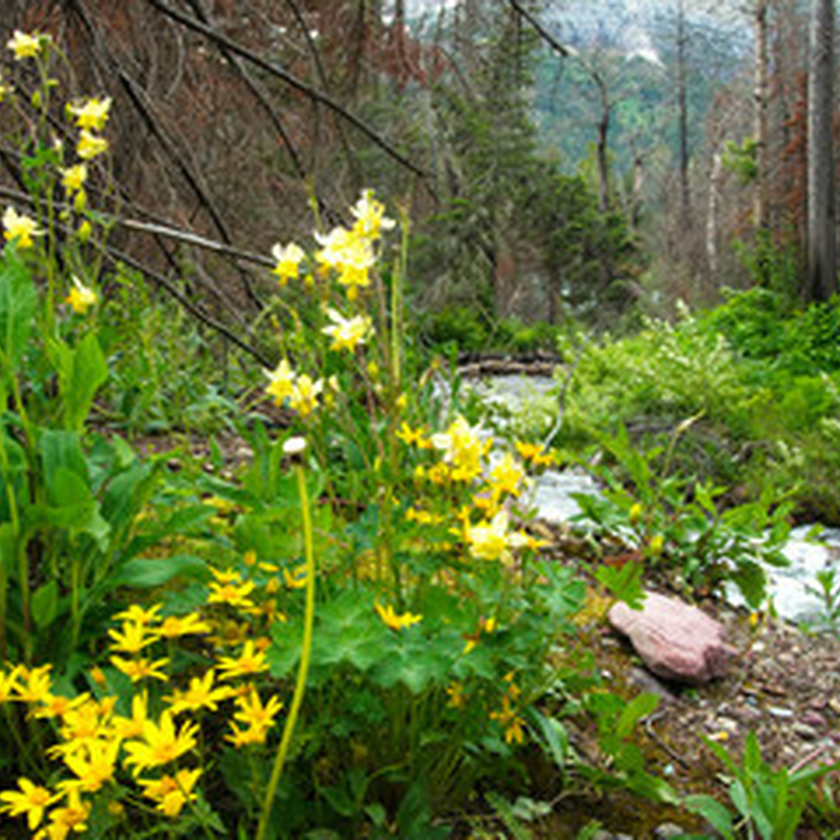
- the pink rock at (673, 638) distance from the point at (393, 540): 0.65 m.
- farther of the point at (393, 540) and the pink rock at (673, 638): The pink rock at (673, 638).
